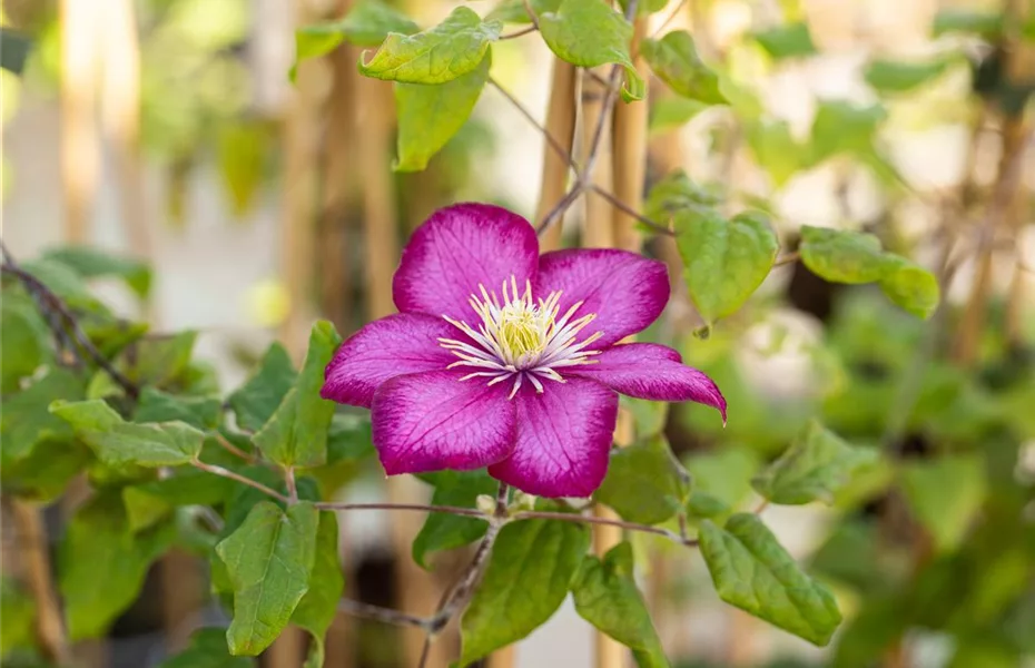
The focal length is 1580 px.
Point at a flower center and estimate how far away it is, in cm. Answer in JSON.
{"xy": [521, 337], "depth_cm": 49.8}
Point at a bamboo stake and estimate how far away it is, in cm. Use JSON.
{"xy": [551, 158], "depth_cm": 59.9}
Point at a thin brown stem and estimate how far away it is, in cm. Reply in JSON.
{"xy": [239, 479], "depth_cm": 52.2}
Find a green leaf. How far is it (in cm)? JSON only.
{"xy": [129, 435], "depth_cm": 51.4}
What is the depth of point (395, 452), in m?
0.454
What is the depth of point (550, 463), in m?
0.462
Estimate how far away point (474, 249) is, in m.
0.526
